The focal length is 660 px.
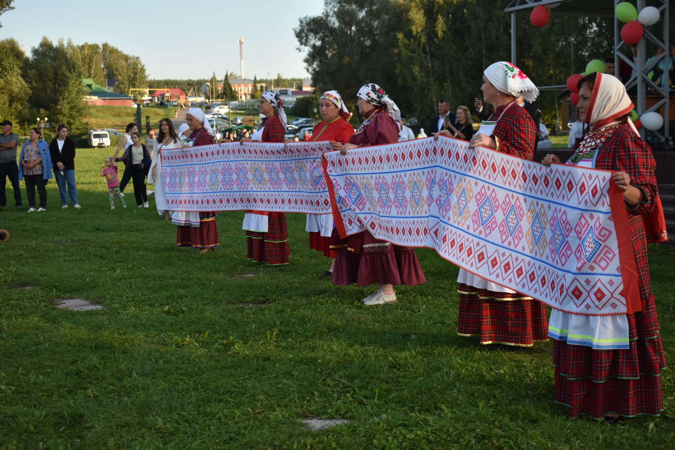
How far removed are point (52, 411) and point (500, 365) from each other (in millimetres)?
2993

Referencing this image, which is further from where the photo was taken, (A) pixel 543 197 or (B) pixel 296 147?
(B) pixel 296 147

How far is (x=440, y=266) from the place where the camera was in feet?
28.1

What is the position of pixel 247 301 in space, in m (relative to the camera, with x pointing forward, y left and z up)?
(6.96, 0.95, -0.80)

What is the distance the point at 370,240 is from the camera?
6570 mm

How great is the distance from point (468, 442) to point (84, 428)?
2.23 meters

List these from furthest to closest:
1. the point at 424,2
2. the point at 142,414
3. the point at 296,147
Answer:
1. the point at 424,2
2. the point at 296,147
3. the point at 142,414

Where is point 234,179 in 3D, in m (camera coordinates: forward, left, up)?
(8.70, 1.36, 0.59)

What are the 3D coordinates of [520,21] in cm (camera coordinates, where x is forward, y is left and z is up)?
(4128, -1142, 1271)

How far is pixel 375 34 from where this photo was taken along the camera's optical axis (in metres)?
56.0

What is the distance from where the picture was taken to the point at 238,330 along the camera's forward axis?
578cm

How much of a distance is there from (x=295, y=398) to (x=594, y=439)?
1796 millimetres

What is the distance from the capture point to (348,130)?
742 cm

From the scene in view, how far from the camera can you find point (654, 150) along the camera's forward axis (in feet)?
35.4

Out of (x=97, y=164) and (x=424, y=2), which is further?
(x=424, y=2)

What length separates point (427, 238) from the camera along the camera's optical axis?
215 inches

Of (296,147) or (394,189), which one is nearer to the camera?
(394,189)

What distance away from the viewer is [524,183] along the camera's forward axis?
428cm

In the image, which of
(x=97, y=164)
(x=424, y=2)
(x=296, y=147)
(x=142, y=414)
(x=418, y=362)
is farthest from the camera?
(x=424, y=2)

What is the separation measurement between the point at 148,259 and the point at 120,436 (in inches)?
228

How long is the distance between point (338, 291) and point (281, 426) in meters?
3.40

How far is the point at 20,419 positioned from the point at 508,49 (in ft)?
140

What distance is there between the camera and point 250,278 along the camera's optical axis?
7992mm
